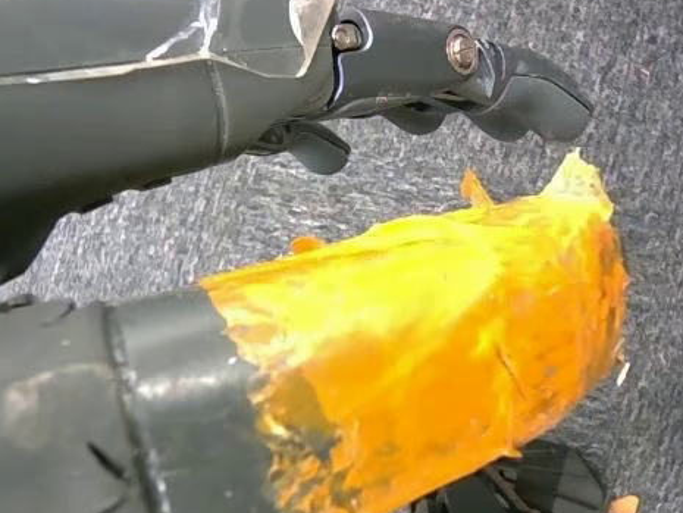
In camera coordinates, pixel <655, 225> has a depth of 0.553 metres.
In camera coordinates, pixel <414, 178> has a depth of 0.672 metres.
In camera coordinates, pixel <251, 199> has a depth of 0.758 metres.
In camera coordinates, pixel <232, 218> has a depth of 0.766 metres.
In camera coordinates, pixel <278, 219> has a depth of 0.738 metres.
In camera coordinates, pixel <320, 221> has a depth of 0.715 metres.
